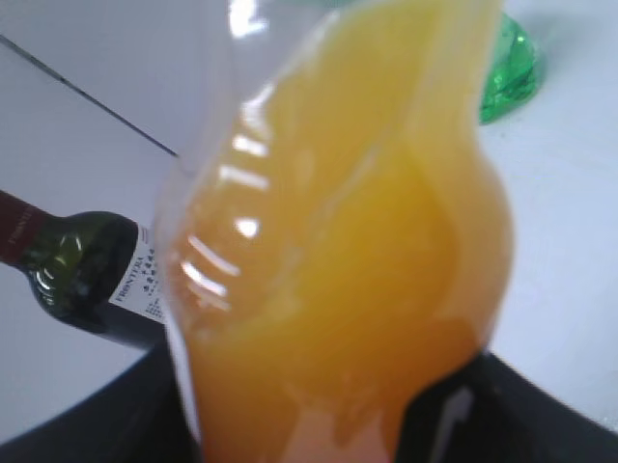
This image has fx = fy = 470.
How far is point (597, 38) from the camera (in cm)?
27.4
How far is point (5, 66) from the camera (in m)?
0.318
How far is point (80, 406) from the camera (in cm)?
7.6
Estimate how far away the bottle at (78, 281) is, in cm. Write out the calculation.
Physical span ≈ 5.5 cm
Edges: (70, 324), (92, 213)
Apparent span = sqrt((92 - 70)^2 + (324 - 213)^2) = 113 px
Distance from the camera = focal length * physical span / apparent span = 470 * 5.5 / 113 = 22.9 cm
